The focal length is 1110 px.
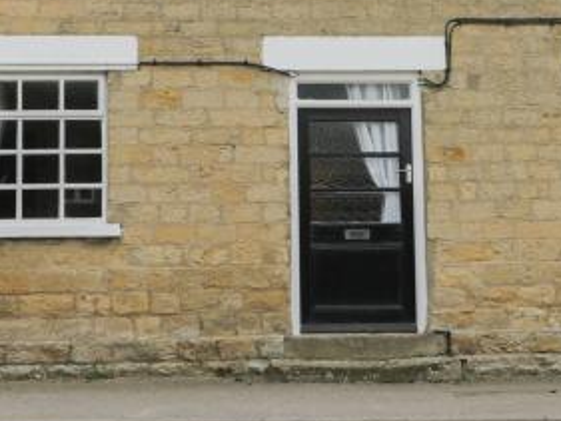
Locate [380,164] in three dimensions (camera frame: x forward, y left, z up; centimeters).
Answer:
(1160, -104, 48)

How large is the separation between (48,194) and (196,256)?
1.63 meters

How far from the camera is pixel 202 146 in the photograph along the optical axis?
445 inches

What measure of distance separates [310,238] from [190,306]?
142 centimetres

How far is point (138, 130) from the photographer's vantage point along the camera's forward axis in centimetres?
1127

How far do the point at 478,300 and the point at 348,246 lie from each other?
4.67 feet

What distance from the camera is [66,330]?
11.1 meters

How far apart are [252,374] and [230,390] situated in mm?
601

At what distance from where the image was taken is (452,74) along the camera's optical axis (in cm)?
1151

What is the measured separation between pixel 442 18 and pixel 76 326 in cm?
487

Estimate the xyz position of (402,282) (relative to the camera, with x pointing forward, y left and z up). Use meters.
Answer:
(11.56, -1.25, -0.74)

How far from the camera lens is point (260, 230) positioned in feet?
37.1

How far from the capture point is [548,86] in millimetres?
11577

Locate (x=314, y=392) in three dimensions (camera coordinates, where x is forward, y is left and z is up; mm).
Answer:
(10312, -309, -1653)

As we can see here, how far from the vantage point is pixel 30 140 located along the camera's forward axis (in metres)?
11.3

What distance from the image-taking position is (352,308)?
11.5 m

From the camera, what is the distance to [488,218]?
11459 mm

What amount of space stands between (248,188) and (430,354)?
2.46 metres
